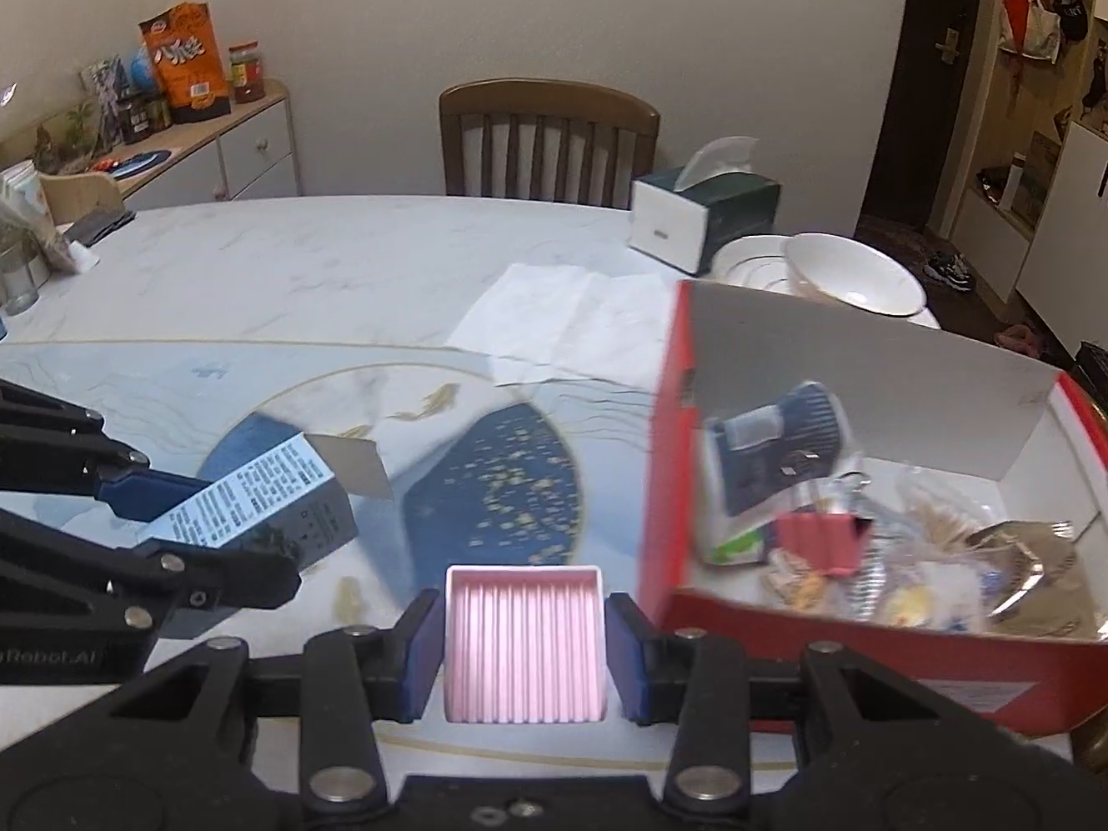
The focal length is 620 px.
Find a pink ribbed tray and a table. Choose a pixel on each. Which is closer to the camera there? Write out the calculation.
Pink ribbed tray: at (525, 645), depth ≈ 14.7 cm
Table: at (308, 291), depth ≈ 52.1 cm
Depths: 14.7 < 52.1
Answer: pink ribbed tray
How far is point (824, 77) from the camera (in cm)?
98.2
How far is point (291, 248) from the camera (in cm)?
58.7
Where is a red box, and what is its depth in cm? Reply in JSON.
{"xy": [909, 645], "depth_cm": 17.9}
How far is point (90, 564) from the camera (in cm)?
12.3
